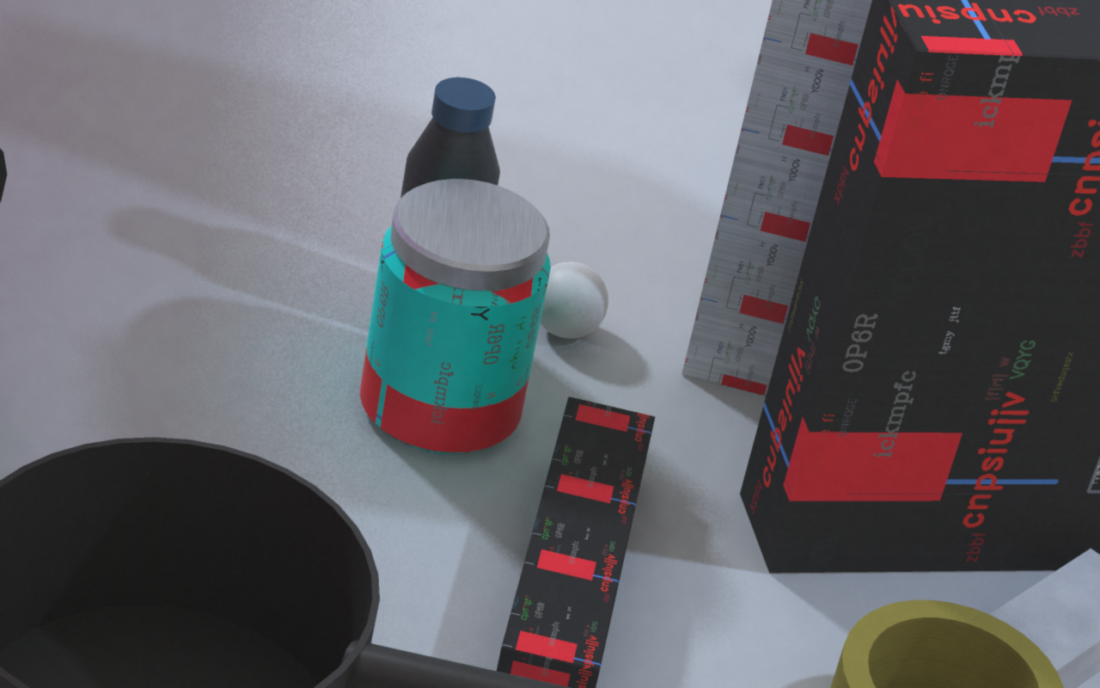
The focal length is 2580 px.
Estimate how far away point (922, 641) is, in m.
1.155
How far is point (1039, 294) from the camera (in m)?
1.150
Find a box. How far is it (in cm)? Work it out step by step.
Pixel: (577, 546)
Endpoints: (532, 533), (624, 554)
Size in the image = √((624 - 532)² + (554 - 533)²) = 94 px
Actual size ≈ 4.3 cm
Distance = focal length · actual size / size in the image = 2580 · 4.3 / 94 = 118.0 cm
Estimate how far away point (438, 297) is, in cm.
119.9
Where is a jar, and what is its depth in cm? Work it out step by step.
Pixel: (455, 316)
Endpoints: (428, 450), (480, 182)
Size in the image = √((480 - 428)² + (450 - 182)²) = 273 px
Actual size ≈ 13.2 cm
Distance = focal length · actual size / size in the image = 2580 · 13.2 / 273 = 124.7 cm
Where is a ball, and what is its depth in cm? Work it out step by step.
Pixel: (574, 300)
Endpoints: (569, 338), (583, 265)
Size in the image = √((583 - 569)² + (338 - 265)²) = 74 px
Actual size ≈ 3.8 cm
Distance = focal length · actual size / size in the image = 2580 · 3.8 / 74 = 132.5 cm
